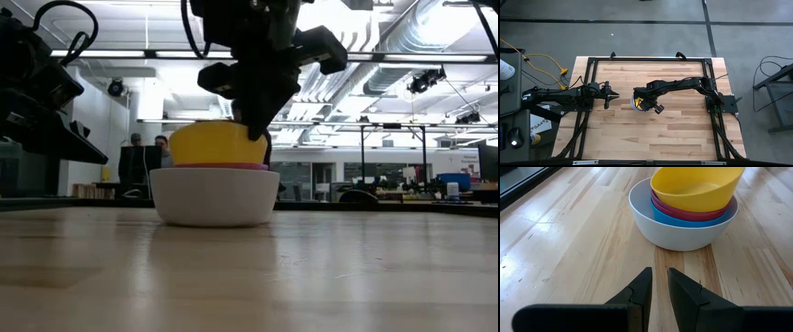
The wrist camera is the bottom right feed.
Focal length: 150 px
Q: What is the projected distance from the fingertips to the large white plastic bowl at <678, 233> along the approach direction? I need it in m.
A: 0.079 metres
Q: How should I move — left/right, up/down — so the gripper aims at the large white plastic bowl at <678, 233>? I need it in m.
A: 0.026 metres to the right, 0.014 metres up
